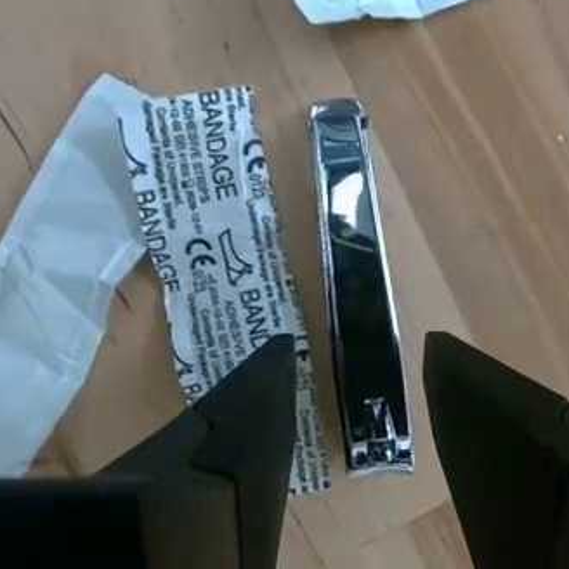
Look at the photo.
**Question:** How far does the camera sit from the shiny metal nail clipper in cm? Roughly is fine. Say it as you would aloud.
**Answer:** Twelve centimetres

